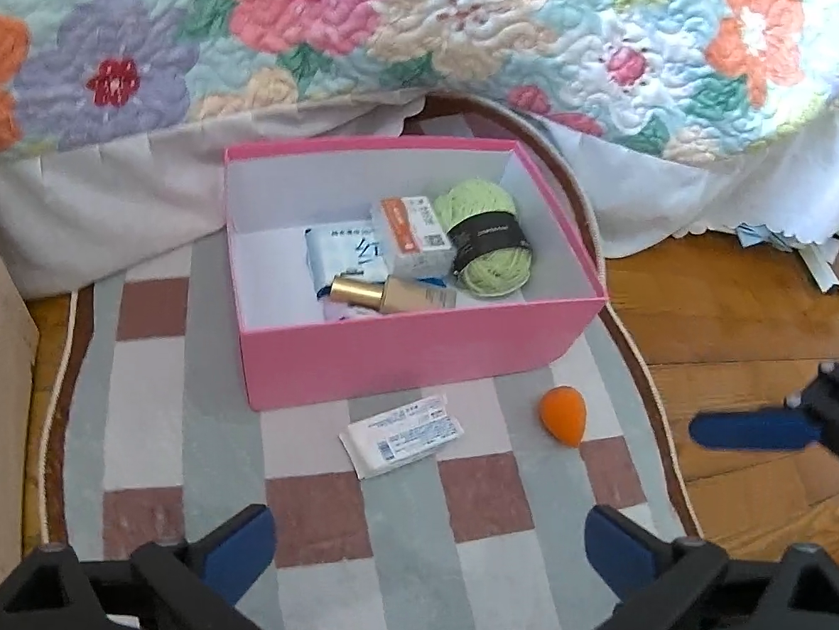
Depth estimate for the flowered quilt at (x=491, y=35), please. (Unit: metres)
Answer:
0.374 m
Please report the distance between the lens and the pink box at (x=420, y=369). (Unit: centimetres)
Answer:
41.6 cm
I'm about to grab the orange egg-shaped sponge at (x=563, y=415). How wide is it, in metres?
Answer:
0.042 m
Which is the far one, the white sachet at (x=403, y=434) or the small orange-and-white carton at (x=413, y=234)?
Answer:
the small orange-and-white carton
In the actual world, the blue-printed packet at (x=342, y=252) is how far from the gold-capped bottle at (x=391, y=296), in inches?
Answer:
3.0 in
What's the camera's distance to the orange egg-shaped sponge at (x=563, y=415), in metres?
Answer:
0.433 m
